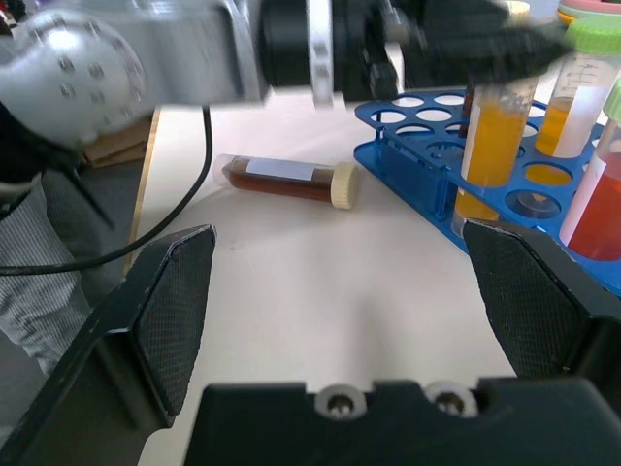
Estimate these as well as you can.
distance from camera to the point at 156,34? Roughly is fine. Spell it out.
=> sixteen centimetres
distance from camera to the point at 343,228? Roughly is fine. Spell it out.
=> twenty-seven centimetres
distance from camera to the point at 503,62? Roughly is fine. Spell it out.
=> seventeen centimetres
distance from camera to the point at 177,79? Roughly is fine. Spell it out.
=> eighteen centimetres
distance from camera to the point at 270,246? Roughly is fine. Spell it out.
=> twenty-six centimetres
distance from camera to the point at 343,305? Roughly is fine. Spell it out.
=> twenty-one centimetres
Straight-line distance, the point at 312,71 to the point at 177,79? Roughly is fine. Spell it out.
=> six centimetres
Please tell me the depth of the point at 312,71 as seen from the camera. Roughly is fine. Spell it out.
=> eighteen centimetres
